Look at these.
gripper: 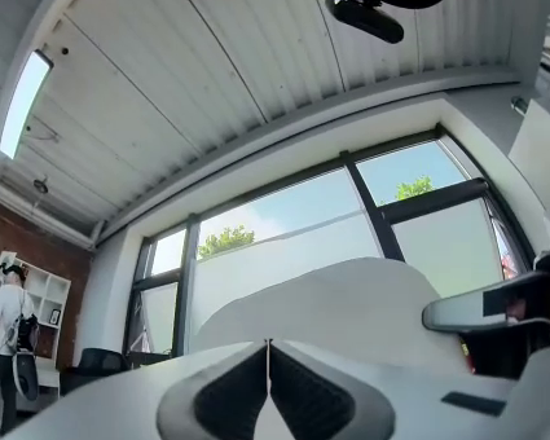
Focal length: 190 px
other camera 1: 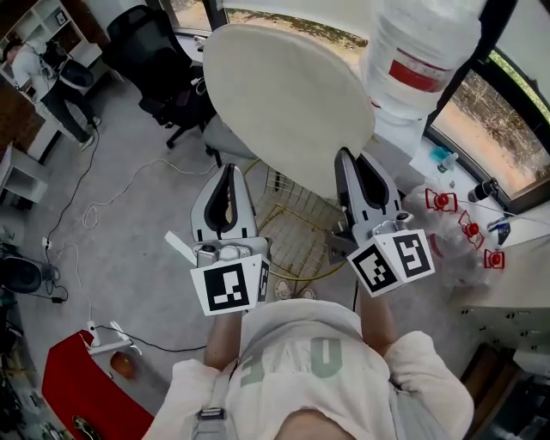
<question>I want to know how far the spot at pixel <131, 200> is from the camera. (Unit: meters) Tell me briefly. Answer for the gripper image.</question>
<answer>Roughly 2.17 m from the viewpoint.</answer>
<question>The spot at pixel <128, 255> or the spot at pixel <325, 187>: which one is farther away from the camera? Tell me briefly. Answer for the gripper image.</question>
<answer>The spot at pixel <128, 255>, by depth.</answer>
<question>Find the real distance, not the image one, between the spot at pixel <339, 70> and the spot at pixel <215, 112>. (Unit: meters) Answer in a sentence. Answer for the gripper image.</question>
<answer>It comes to 1.05 m.</answer>
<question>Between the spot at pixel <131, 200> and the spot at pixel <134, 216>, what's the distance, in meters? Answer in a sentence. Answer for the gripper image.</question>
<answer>I get 0.22 m.</answer>
